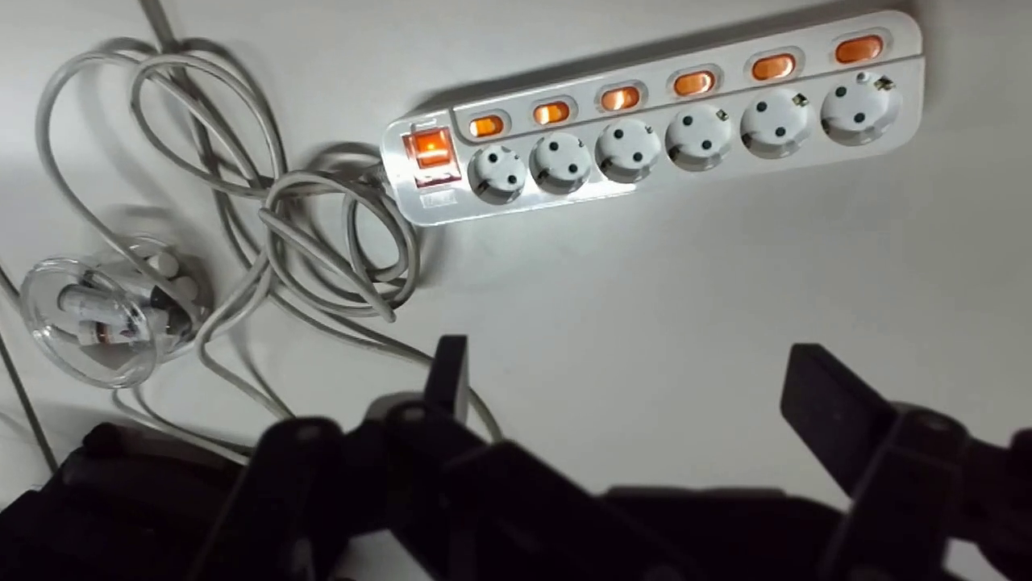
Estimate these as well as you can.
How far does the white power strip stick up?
Around 1.7 in
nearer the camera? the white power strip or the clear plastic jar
The white power strip
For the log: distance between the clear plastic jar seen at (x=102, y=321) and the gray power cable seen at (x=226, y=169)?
Around 6.4 in
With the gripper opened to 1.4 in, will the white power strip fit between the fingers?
Nope
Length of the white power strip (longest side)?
Around 12.4 in
